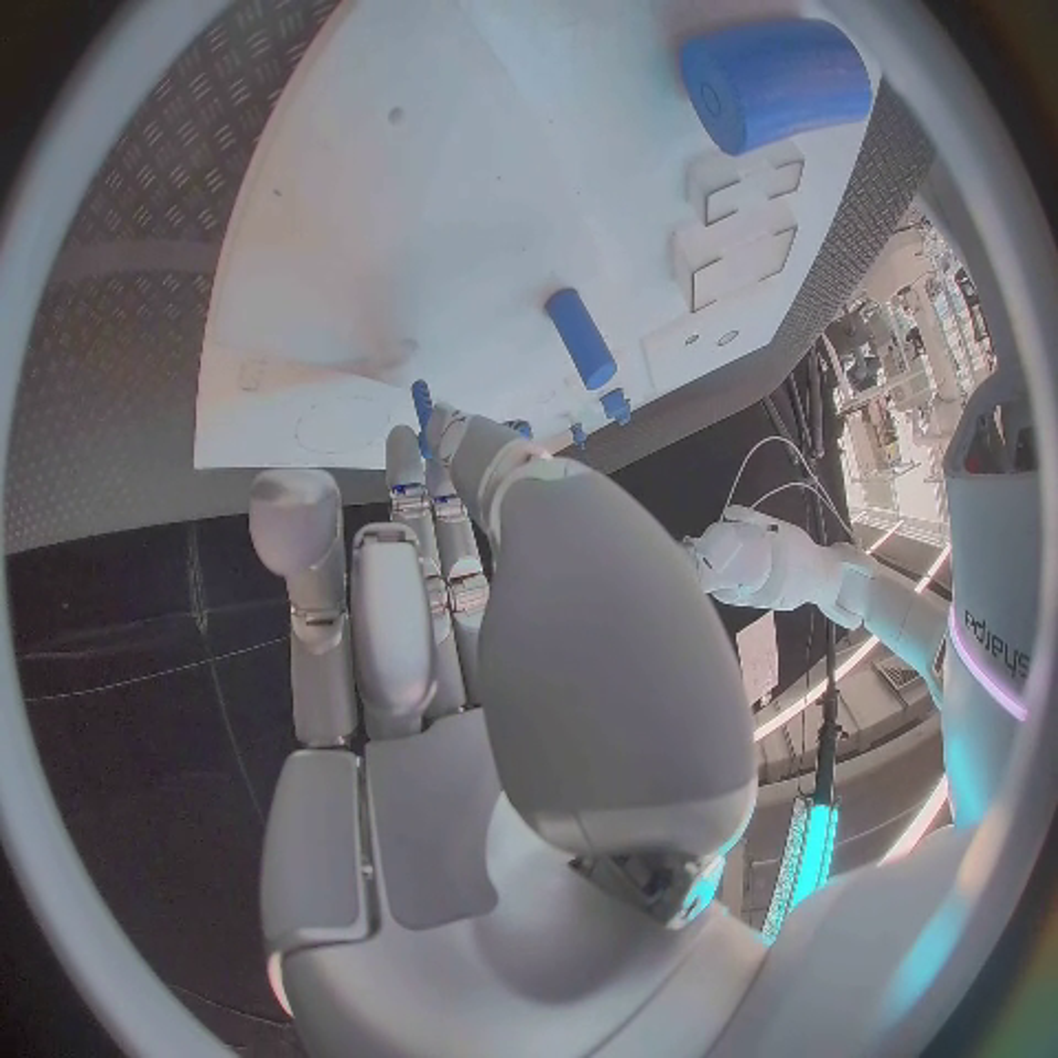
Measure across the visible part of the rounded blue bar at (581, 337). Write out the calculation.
Physical span ≈ 4.3 cm
Edge pixels: (558, 292), (605, 384)
Apparent span = √((605 - 558)² + (384 - 292)²) = 103 px
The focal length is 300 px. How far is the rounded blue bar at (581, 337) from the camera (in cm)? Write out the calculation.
Distance = focal length × physical span / apparent span = 300 × 4.3 / 103 = 12.5 cm
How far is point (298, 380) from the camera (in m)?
0.115
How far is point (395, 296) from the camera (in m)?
0.099
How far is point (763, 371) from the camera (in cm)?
35.3
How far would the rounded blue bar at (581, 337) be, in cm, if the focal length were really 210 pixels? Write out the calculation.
Distance = focal length × physical span / apparent span = 210 × 4.3 / 103 = 8.8 cm
